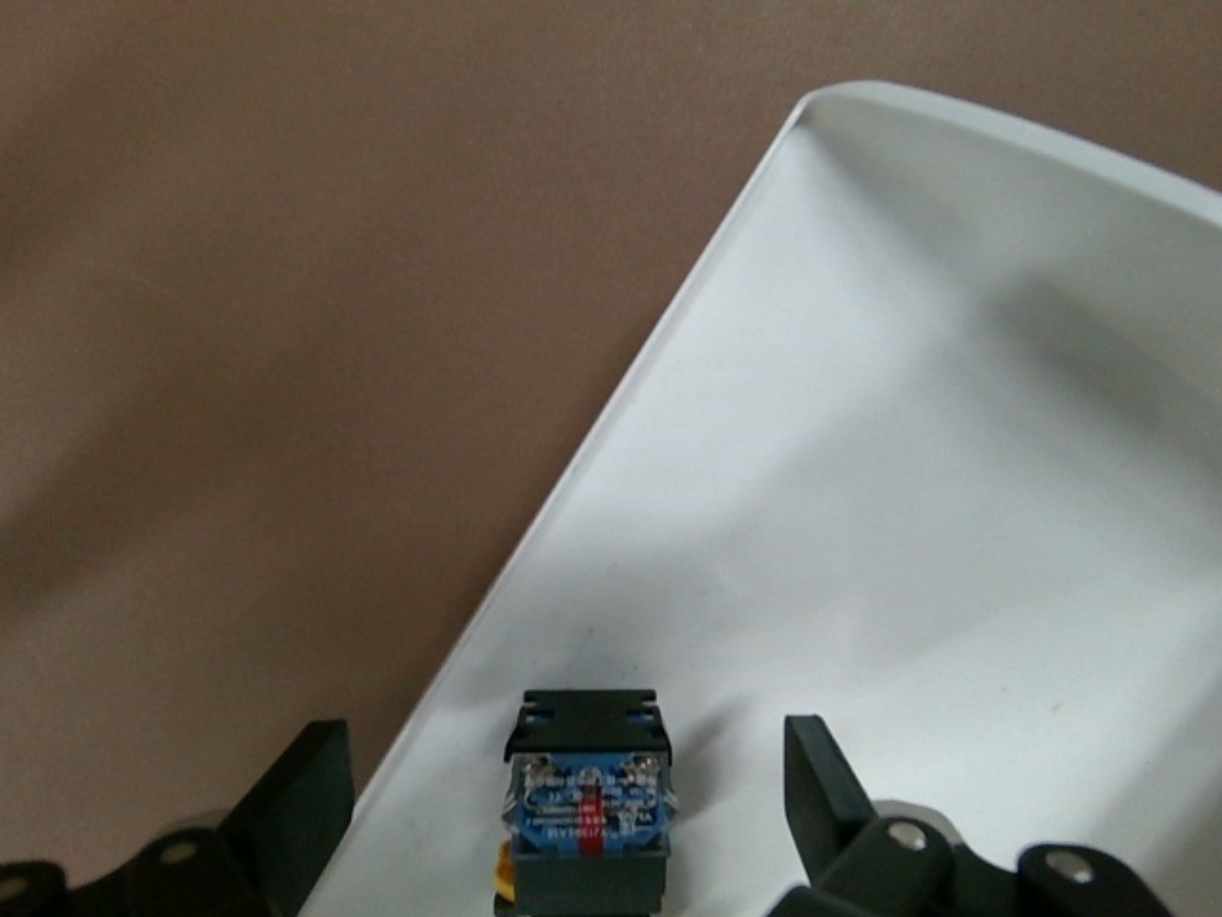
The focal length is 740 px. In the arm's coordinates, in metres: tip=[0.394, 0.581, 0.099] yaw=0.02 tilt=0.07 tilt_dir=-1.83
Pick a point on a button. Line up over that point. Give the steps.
Button: at (587, 805)
Going straight down, the gripper lands at: (566, 730)
Offset right in the image ≈ 0.005 m
Offset up in the image ≈ -0.013 m
Image right, in the arm's axes = (cos(yaw), sin(yaw)) = (cos(0.02), sin(0.02)) = (1.000, 0.020)
Image up, in the arm's axes = (-sin(yaw), cos(yaw)) = (-0.020, 1.000)
Move = offset right * image right + offset up * image up = 0.005 * (1.000, 0.020) + (-0.013) * (-0.020, 1.000) = (0.005, -0.013) m
Target = tip + move = (0.394, 0.581) + (0.005, -0.013) = (0.399, 0.568) m
Length of the move = sqrt(0.005^2 + (-0.013)^2) = 0.014 m
Lined up to begin with (within 0.02 m)? 0.014 < 0.02, so yes
